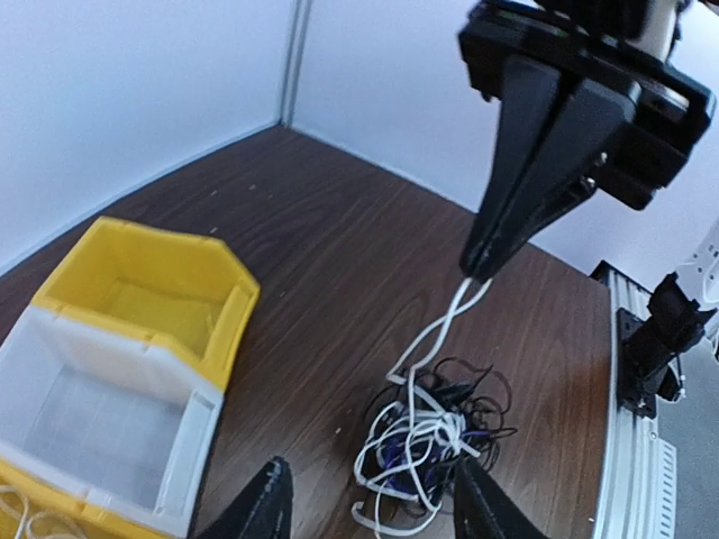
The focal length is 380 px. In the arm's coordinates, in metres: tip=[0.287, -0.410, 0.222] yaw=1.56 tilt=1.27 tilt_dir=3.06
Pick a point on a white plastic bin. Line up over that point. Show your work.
White plastic bin: pixel (108, 418)
Going straight down, the gripper lands: below the image
Error right in the image ≈ -0.188 m
Error up in the image ≈ 0.077 m
Image right, in the arm's axes = (cos(yaw), sin(yaw)) = (cos(1.56), sin(1.56)) = (0.011, 1.000)
Image up, in the arm's axes = (-sin(yaw), cos(yaw)) = (-1.000, 0.011)
Move = error right × image right + error up × image up = -0.188 × (0.011, 1.000) + 0.077 × (-1.000, 0.011) = (-0.079, -0.187) m
New position = tip + move = (0.287, -0.410) + (-0.079, -0.187) = (0.208, -0.597) m
Distance to move = √((-0.079)² + (-0.187)²) = 0.203 m
Lined up already (within 0.02 m)? 0.203 ≥ 0.02, so no
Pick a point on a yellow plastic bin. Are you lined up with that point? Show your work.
Yellow plastic bin: pixel (173, 291)
Going straight down, the gripper lands: below the image
Error right in the image ≈ -0.175 m
Error up in the image ≈ 0.228 m
Image right, in the arm's axes = (cos(yaw), sin(yaw)) = (cos(1.56), sin(1.56)) = (0.011, 1.000)
Image up, in the arm's axes = (-sin(yaw), cos(yaw)) = (-1.000, 0.011)
Move = error right × image right + error up × image up = -0.175 × (0.011, 1.000) + 0.228 × (-1.000, 0.011) = (-0.230, -0.172) m
New position = tip + move = (0.287, -0.410) + (-0.230, -0.172) = (0.057, -0.582) m
Distance to move = √((-0.230)² + (-0.172)²) = 0.287 m
Lined up (within 0.02 m)? 0.287 ≥ 0.02, so no
